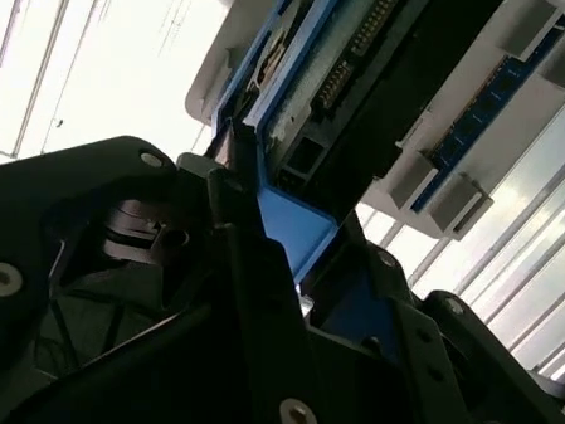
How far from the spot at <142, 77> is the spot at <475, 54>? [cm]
Somewhere around 20.1cm.
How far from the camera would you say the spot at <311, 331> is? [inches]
3.6in.
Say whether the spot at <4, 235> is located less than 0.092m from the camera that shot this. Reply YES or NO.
YES
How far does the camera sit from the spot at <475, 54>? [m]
Approximately 0.304m.
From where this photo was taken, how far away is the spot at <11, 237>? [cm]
Approximately 7.0cm.
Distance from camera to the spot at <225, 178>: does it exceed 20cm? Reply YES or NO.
NO
